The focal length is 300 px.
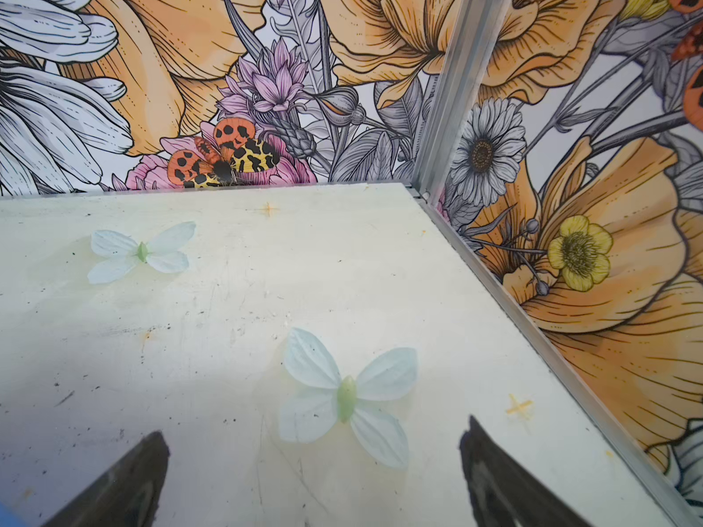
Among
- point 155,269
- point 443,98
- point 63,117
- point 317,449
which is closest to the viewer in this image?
point 317,449

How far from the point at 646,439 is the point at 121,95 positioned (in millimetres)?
598

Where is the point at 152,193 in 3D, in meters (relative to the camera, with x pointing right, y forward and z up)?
(-0.277, 0.385, 0.091)

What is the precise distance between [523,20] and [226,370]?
1.436 feet

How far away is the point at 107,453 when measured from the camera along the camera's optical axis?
15.7cm

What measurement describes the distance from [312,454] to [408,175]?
1.411ft

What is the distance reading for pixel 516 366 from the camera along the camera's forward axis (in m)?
0.25

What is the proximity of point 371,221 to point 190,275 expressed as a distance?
216mm

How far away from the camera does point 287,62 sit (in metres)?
0.36

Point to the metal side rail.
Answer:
(542, 337)

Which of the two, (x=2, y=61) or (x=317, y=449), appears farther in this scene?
(x=2, y=61)

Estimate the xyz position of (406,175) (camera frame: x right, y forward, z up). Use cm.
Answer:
(8.7, 51.2, 13.5)

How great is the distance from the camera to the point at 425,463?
0.616ft

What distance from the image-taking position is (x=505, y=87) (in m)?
0.38

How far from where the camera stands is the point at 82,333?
0.21 meters

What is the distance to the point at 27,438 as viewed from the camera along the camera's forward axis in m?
0.15

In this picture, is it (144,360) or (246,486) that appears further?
(144,360)

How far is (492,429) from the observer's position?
0.21 meters
